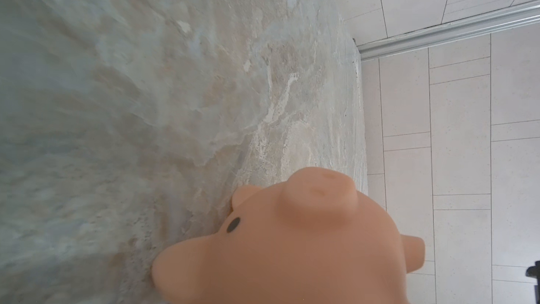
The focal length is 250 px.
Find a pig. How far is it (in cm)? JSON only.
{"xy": [309, 271], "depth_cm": 7.5}
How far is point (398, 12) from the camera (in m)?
0.52
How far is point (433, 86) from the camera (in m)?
0.64
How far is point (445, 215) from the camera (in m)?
0.66
